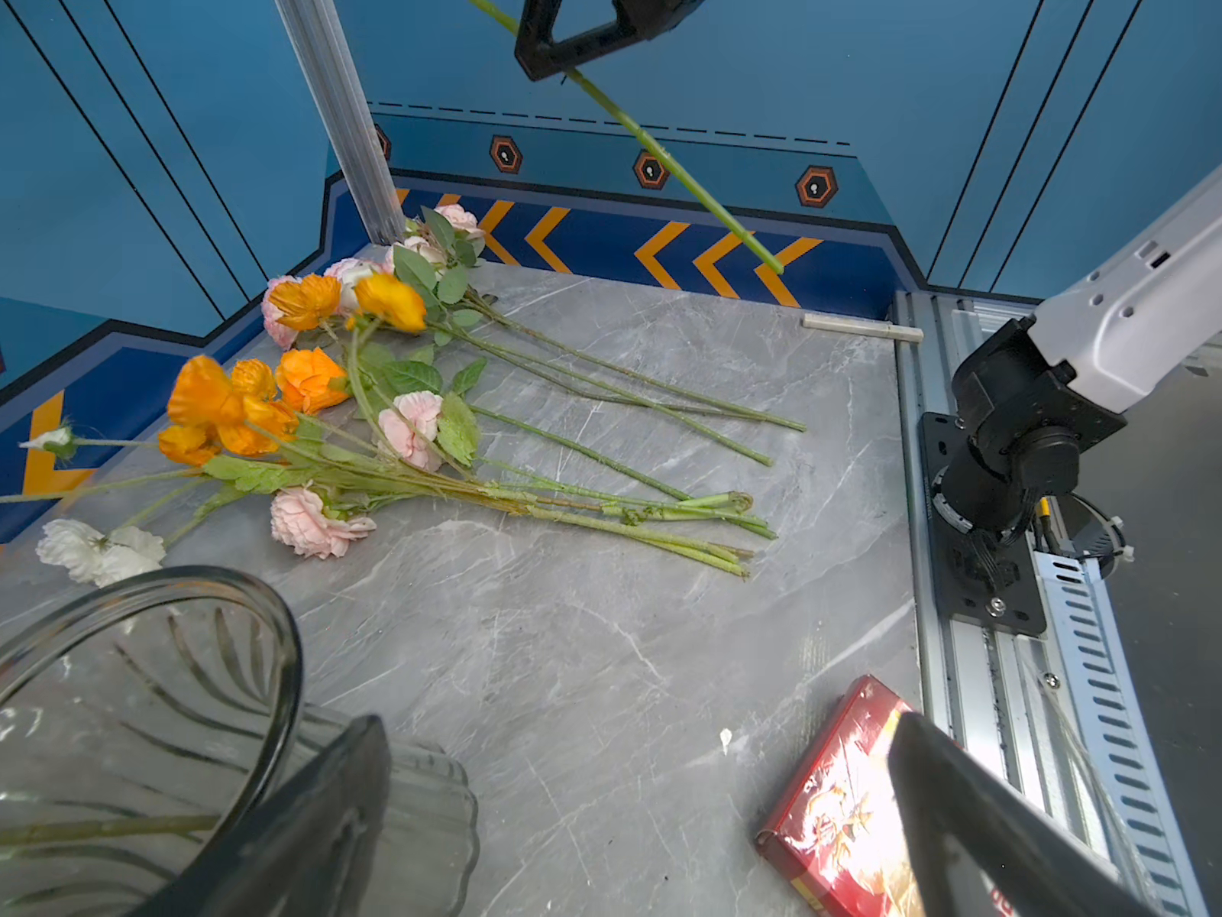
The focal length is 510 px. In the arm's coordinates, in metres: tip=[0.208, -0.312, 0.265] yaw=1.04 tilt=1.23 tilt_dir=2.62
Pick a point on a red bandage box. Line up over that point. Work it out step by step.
Red bandage box: pixel (840, 811)
Spot straight below the gripper: (647, 896)
Error right in the picture ≈ 0.100 m
Error up in the picture ≈ 0.027 m
Picture right, in the arm's axes = (cos(yaw), sin(yaw)) = (cos(1.04), sin(1.04)) = (0.506, 0.862)
Picture up, in the arm's axes = (-sin(yaw), cos(yaw)) = (-0.862, 0.506)
Move = error right · picture right + error up · picture up = 0.100 · (0.506, 0.862) + 0.027 · (-0.862, 0.506) = (0.027, 0.100) m
Goal = tip + move = (0.208, -0.312) + (0.027, 0.100) = (0.235, -0.212) m
Length of the move = √(0.027² + 0.100²) = 0.104 m
Already lined up (within 0.02 m)? 0.104 ≥ 0.02, so no
